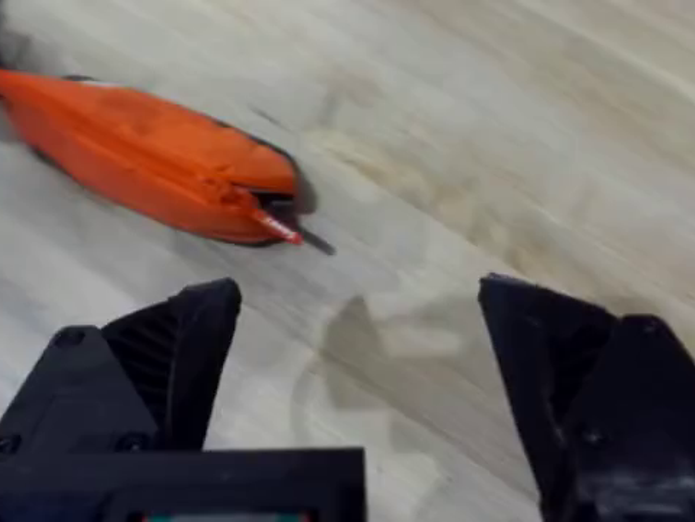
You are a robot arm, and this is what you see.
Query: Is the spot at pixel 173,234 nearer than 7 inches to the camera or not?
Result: No.
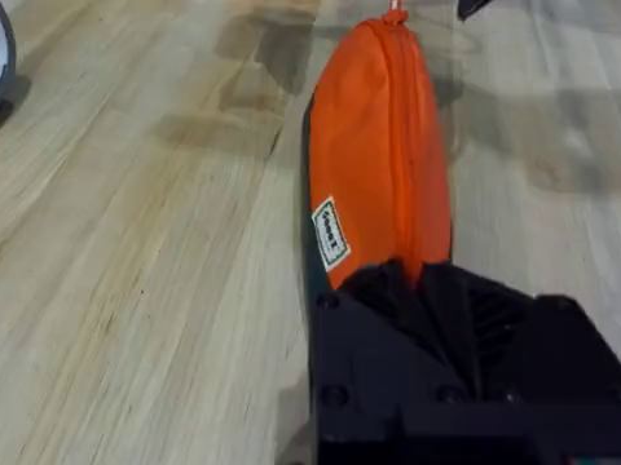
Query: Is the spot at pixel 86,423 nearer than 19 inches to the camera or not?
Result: Yes.
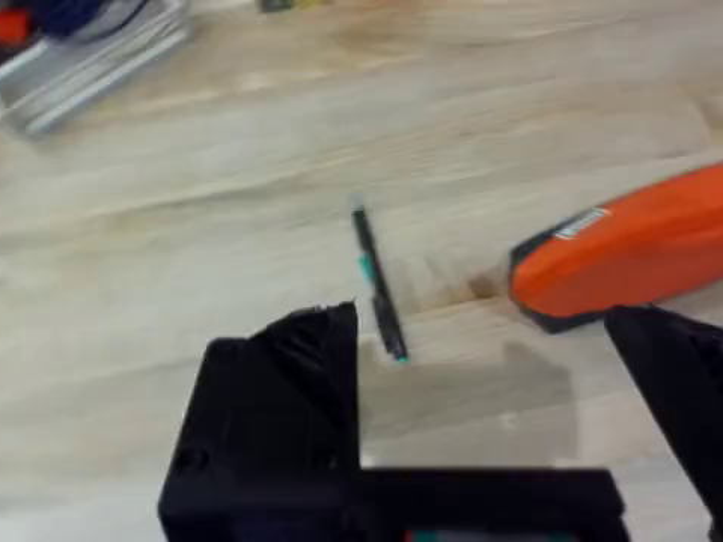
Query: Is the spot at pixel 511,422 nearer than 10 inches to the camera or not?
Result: No.
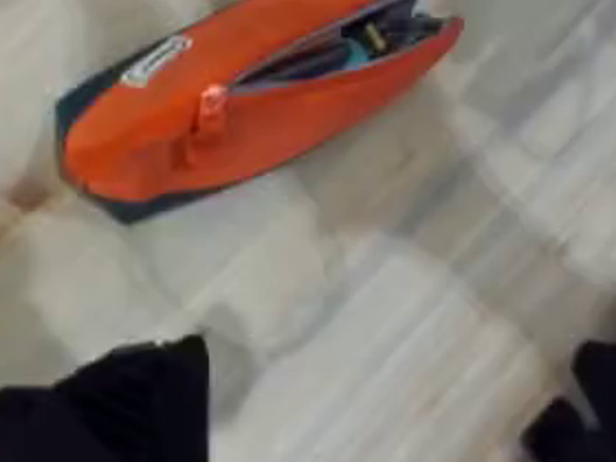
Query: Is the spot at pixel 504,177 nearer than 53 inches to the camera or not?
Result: Yes.
